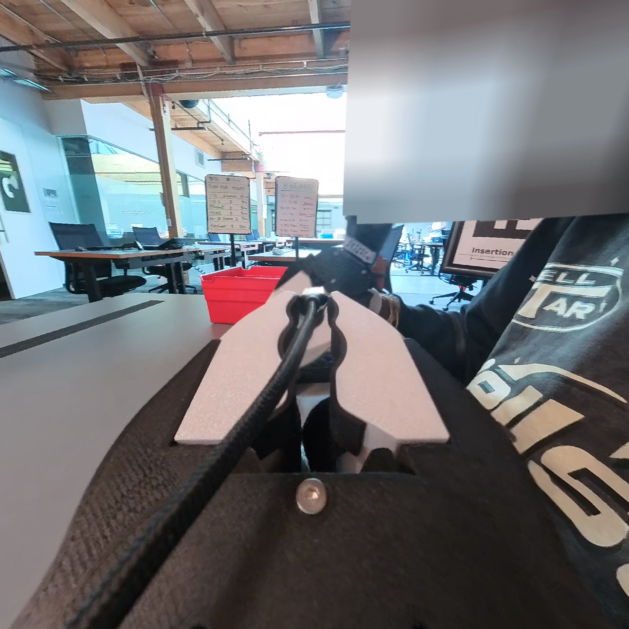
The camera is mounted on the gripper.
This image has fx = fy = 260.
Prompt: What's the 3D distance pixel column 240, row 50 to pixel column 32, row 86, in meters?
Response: Roughly 3.024 m in a straight line.

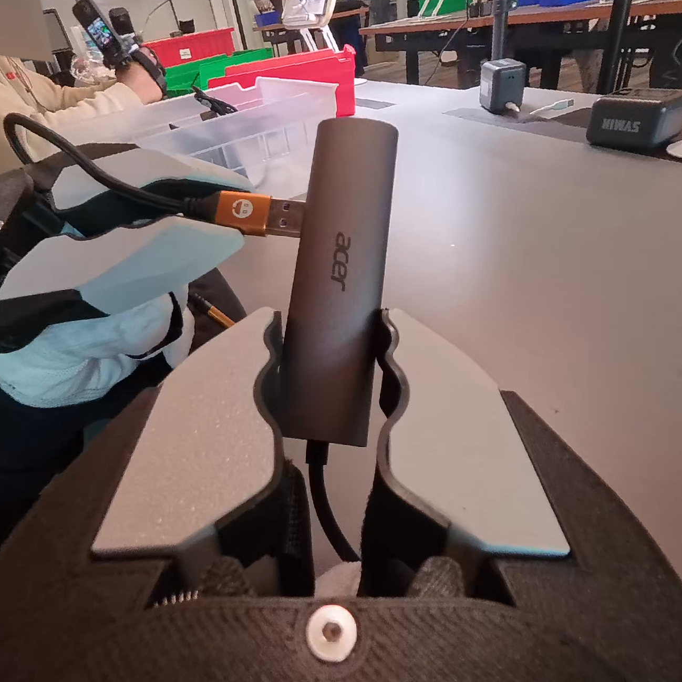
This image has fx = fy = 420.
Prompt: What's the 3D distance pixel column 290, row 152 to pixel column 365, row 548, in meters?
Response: Roughly 0.413 m in a straight line.

